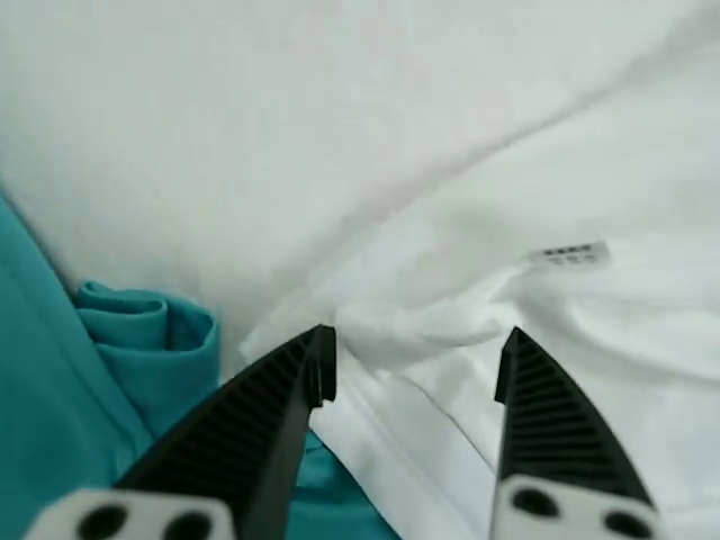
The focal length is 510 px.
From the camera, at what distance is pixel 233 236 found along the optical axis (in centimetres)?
13.3

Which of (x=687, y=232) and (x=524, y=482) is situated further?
(x=687, y=232)

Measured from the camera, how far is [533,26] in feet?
0.37

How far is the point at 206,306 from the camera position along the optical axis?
142 millimetres

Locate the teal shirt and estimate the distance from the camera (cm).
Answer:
(56, 394), 12.9 cm

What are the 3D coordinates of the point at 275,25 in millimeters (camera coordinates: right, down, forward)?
(-16, -52, 112)

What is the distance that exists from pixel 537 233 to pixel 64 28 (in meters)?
0.12

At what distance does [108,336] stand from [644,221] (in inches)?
5.62

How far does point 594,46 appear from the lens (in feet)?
0.38

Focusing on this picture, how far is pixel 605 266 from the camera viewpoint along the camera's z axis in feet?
0.46

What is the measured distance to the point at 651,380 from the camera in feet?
0.50

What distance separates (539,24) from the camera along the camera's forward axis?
0.11 m

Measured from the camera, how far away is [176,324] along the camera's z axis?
0.14 meters

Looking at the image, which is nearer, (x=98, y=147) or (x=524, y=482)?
(x=524, y=482)

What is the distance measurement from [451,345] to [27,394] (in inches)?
4.35

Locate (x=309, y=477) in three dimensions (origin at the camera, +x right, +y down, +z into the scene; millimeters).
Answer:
(-11, 65, 155)

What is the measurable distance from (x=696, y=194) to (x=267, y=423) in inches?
4.73
